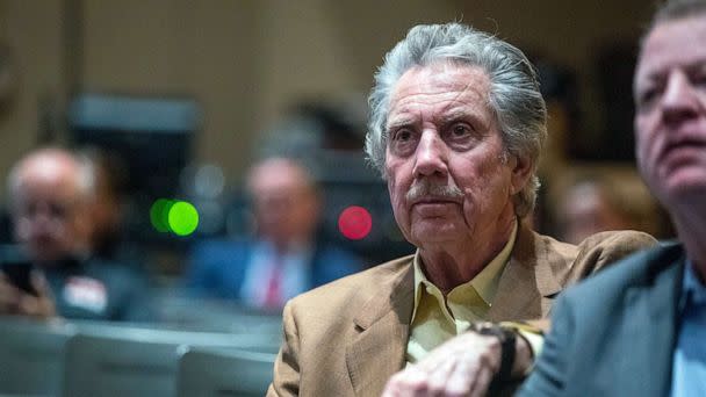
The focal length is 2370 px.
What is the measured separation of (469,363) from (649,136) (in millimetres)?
574

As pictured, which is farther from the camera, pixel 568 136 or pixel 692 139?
pixel 568 136

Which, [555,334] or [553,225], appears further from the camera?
[553,225]

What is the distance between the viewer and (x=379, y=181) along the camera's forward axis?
12796 millimetres

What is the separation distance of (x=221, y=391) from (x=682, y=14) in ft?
9.35

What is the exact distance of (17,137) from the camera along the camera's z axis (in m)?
16.5

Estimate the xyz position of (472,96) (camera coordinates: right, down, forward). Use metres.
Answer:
(0.21, -0.18, 4.21)

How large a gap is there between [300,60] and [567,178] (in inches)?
136

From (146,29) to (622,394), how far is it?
1470 centimetres

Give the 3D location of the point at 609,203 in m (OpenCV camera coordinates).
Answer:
(1.07, 0.02, 9.89)

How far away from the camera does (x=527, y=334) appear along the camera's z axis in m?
3.29

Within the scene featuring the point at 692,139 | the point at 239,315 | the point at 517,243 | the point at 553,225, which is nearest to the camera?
the point at 692,139

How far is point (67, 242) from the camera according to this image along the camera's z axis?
28.9 feet

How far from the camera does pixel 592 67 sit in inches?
665

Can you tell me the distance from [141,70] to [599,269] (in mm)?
13547

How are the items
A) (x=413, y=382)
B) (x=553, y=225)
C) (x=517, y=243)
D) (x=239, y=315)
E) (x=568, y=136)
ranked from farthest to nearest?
1. (x=568, y=136)
2. (x=553, y=225)
3. (x=239, y=315)
4. (x=517, y=243)
5. (x=413, y=382)

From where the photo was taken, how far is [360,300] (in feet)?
14.3

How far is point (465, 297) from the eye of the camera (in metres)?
4.27

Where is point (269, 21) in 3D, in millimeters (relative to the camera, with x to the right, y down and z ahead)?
(-598, -1275, 17091)

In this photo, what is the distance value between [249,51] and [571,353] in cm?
1477

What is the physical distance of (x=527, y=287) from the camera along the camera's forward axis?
4134mm

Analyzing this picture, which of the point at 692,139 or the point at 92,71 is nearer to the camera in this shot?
the point at 692,139

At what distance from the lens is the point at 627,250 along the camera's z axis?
12.7 feet
